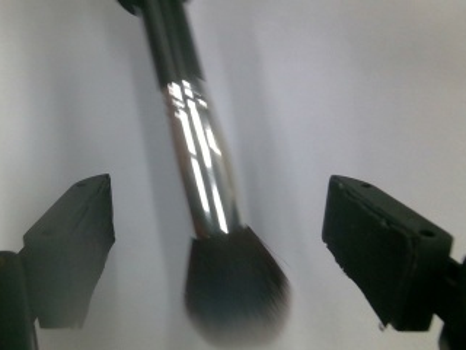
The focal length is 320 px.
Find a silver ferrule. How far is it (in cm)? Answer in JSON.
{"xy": [195, 133], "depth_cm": 10.2}
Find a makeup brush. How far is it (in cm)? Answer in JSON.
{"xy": [236, 292], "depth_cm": 9.7}
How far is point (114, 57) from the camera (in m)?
0.168
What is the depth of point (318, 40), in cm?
16.7
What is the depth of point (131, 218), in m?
0.160
